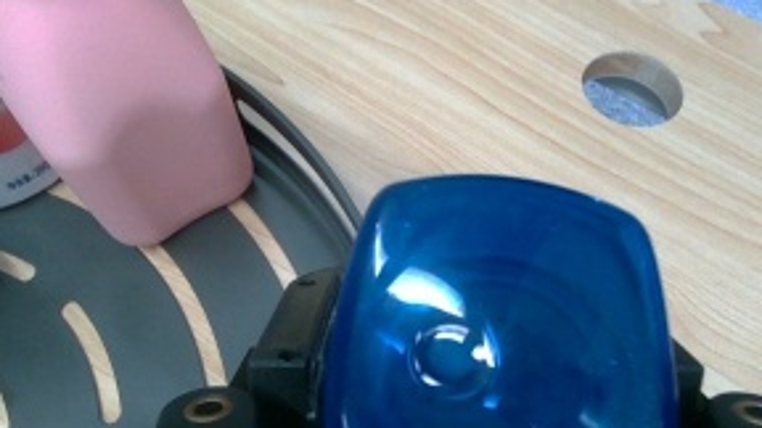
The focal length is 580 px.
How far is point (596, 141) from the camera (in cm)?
27.1
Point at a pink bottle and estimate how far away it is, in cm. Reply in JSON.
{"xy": [101, 62], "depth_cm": 16.8}
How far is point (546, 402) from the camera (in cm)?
7.6
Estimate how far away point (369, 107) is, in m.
0.280
